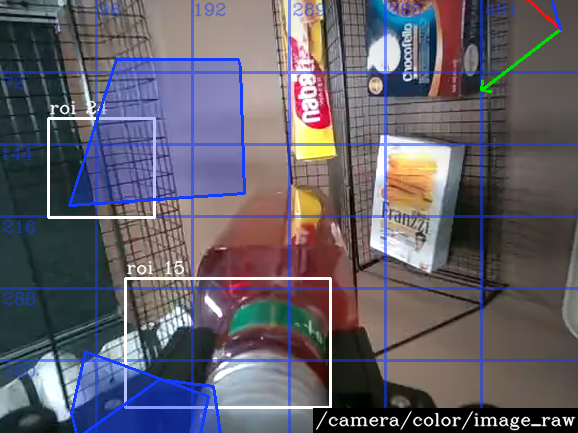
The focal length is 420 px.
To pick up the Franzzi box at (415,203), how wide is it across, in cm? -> 10.2 cm.
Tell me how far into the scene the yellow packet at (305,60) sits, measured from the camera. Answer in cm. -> 35.4 cm.
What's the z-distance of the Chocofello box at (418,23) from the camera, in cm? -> 43.1 cm.
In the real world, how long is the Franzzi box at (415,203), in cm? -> 15.9 cm.
